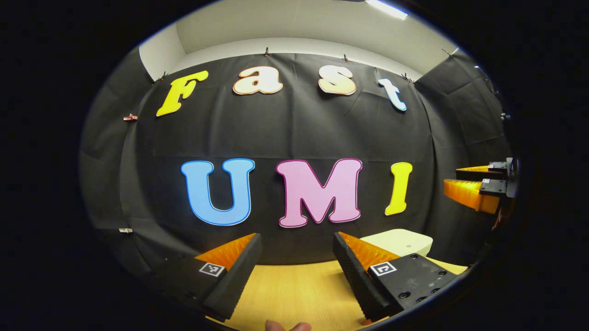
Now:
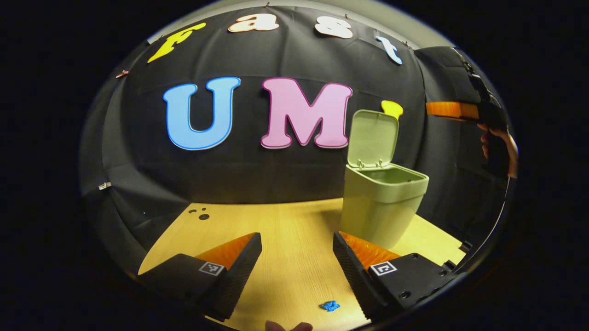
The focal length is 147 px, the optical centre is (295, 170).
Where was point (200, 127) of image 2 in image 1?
[221, 207]
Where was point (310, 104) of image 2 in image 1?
[323, 185]
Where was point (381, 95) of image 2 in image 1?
[390, 159]
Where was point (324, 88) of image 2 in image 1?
[335, 166]
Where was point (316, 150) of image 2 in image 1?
[330, 225]
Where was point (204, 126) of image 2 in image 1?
[225, 206]
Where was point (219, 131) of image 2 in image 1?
[240, 212]
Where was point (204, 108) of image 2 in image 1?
[223, 188]
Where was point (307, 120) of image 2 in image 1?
[321, 201]
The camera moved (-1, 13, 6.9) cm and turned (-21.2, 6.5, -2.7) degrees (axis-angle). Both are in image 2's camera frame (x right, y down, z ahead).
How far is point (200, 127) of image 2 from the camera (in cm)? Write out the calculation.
Match in image 1: (221, 207)
Lens distortion: too large to triangulate
Depth ≈ 43.9 cm
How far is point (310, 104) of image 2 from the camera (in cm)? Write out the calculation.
Match in image 1: (323, 185)
Lens distortion: too large to triangulate
Depth ≈ 49.6 cm
